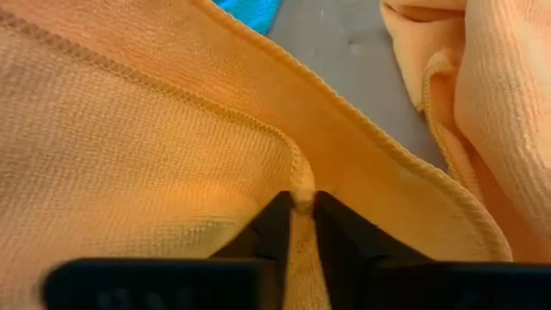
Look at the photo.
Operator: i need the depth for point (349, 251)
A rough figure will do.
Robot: 7 cm.
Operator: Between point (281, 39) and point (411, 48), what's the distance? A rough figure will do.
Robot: 12 cm.
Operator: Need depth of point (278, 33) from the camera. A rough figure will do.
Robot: 27 cm.
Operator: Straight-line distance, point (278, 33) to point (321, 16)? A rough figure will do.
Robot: 5 cm.
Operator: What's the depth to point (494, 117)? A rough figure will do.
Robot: 11 cm.
